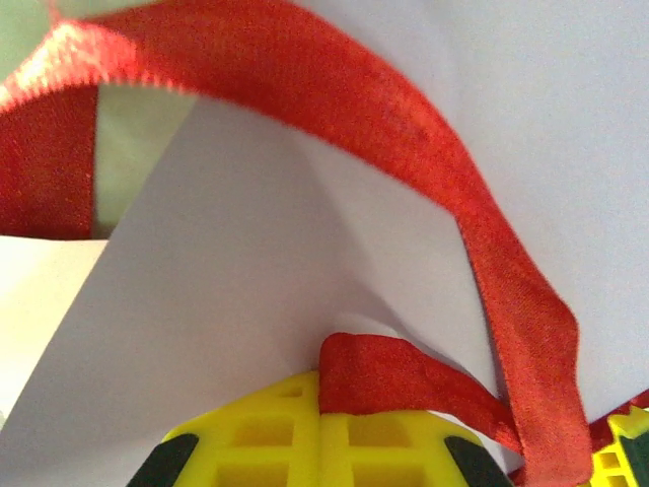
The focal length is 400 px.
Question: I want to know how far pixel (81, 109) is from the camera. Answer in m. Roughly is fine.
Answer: 0.07 m

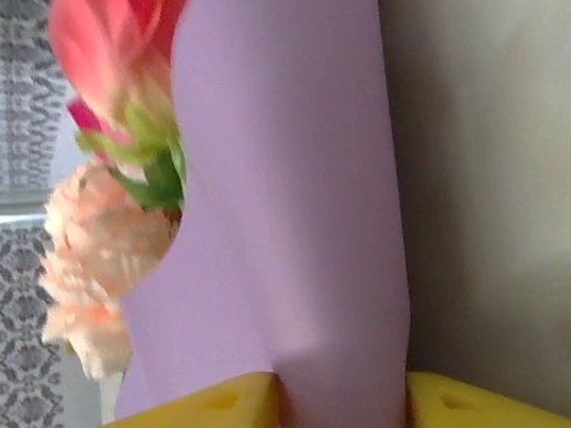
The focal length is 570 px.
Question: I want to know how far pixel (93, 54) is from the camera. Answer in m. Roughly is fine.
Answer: 0.15 m

